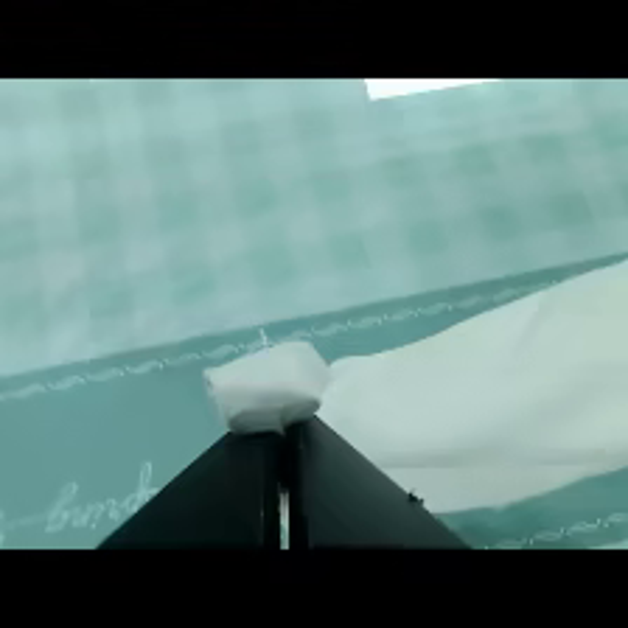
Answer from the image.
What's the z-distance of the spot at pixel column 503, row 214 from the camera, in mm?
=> Estimated at 678 mm.
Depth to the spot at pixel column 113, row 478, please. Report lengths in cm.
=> Roughly 57.4 cm.
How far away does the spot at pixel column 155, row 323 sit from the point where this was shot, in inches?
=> 24.5 in.
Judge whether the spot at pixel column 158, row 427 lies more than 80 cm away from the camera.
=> no
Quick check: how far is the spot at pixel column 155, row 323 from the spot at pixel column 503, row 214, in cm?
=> It's about 36.0 cm.
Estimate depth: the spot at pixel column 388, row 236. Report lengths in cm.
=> I'd estimate 66.5 cm.
